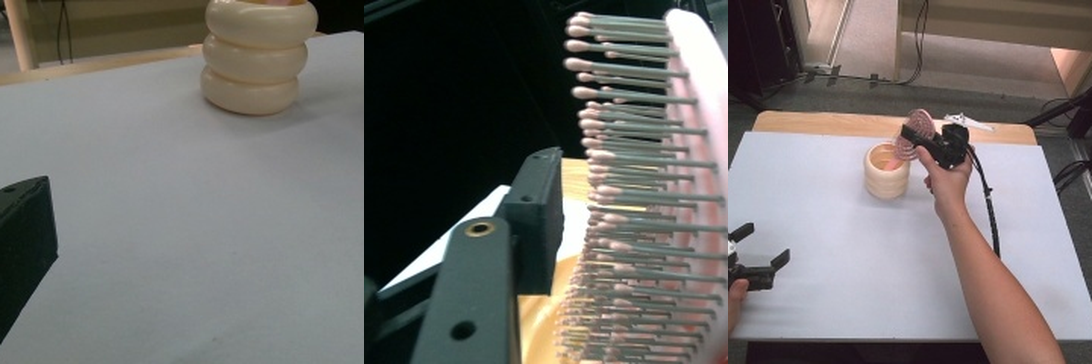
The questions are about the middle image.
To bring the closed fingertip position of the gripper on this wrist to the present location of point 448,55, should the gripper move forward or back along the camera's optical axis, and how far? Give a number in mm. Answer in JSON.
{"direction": "forward", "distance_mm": 977}

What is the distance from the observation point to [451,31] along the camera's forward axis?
1.075 metres

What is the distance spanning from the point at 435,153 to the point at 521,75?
0.408 meters

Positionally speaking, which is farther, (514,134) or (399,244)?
(514,134)

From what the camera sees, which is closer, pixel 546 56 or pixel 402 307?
pixel 402 307

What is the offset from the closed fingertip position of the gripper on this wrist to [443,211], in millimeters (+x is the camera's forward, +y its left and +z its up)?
(1069, 364, -94)

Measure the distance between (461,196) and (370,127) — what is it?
0.339 meters

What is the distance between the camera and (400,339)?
69 mm

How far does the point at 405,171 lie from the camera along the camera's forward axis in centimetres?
110.2

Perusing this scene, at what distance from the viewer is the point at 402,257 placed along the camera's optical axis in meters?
1.136

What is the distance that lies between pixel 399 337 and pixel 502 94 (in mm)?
1190

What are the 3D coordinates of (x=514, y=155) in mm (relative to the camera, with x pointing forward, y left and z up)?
(1272, 110, 100)

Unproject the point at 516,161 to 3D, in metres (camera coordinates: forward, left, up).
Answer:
(1.280, 0.105, 0.077)

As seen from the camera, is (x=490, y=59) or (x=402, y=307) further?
(x=490, y=59)

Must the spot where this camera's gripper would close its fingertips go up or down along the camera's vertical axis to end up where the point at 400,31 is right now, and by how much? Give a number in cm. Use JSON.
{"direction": "up", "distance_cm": 43.7}

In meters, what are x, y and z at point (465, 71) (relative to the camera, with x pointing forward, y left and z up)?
(1.121, 0.257, 0.357)

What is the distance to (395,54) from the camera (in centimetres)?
101.3

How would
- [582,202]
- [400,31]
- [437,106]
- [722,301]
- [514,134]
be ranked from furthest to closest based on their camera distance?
[514,134] → [437,106] → [400,31] → [582,202] → [722,301]

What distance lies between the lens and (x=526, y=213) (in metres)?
0.084

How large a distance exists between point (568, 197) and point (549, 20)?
82.6 cm

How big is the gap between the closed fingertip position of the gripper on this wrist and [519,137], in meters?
1.176

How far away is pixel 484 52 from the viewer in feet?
3.753

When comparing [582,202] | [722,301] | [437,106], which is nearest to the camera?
[722,301]

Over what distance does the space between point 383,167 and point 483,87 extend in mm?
400

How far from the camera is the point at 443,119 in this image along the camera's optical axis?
1.121 meters

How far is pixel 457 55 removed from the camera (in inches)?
43.29

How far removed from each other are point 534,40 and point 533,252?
44.98 inches
